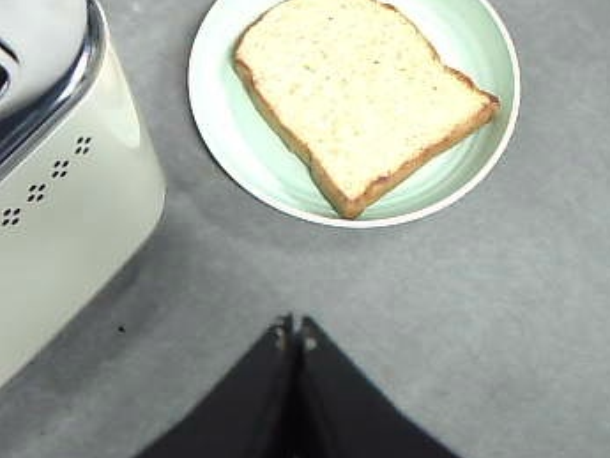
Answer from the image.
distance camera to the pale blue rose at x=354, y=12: Not in frame
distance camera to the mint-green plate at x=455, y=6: 519 millimeters
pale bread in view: Yes
